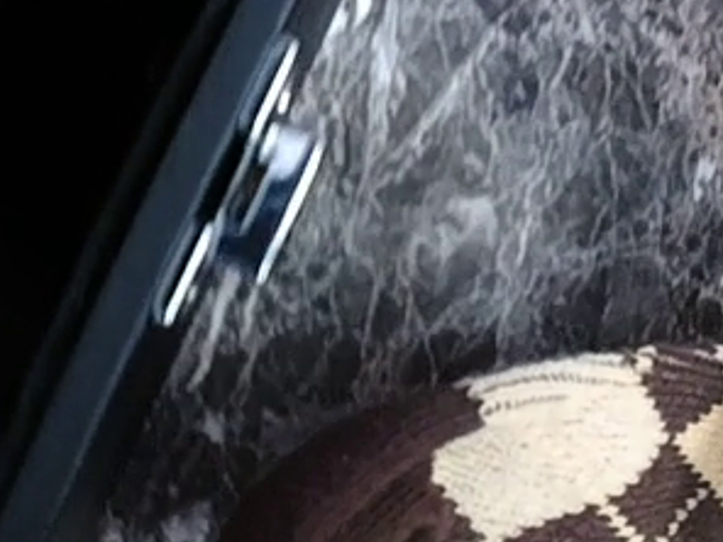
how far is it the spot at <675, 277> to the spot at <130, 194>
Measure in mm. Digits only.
122

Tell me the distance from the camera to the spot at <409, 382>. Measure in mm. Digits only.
158

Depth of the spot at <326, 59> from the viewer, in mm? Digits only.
159

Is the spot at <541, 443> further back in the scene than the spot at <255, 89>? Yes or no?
yes

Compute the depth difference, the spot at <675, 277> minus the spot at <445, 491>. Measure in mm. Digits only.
24

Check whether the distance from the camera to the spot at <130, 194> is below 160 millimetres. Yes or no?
yes

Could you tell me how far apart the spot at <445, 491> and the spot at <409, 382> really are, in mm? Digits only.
24

